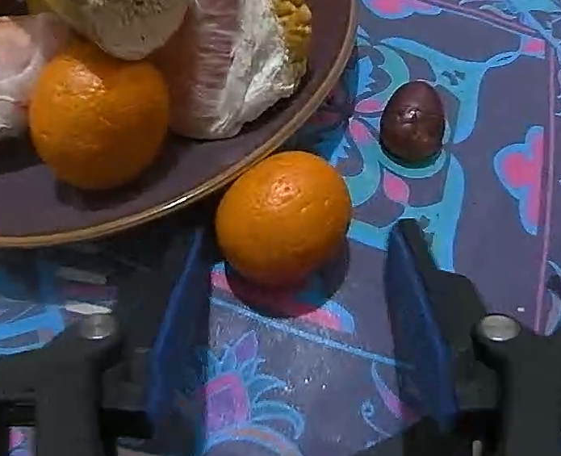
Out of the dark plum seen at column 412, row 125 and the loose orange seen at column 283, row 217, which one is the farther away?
dark plum

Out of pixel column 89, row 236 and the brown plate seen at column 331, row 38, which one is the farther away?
brown plate seen at column 331, row 38

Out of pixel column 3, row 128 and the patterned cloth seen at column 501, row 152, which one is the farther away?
patterned cloth seen at column 501, row 152

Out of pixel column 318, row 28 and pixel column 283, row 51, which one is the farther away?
pixel column 318, row 28

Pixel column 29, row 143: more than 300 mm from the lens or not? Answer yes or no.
No.

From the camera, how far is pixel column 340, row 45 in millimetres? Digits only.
138

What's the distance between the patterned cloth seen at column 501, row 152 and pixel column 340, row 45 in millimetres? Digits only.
66

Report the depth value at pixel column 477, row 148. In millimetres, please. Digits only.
153

